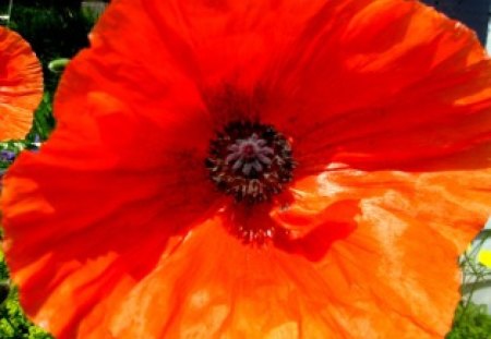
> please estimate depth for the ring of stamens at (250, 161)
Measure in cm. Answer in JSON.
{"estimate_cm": 37.4}
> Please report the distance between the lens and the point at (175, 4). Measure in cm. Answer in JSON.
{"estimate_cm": 34.8}
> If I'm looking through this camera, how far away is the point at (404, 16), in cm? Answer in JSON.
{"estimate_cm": 35.5}
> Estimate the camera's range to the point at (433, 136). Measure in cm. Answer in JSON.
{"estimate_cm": 36.8}
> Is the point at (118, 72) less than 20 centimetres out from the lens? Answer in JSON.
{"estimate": false}
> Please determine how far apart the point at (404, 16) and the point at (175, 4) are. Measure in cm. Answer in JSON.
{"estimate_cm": 6.4}
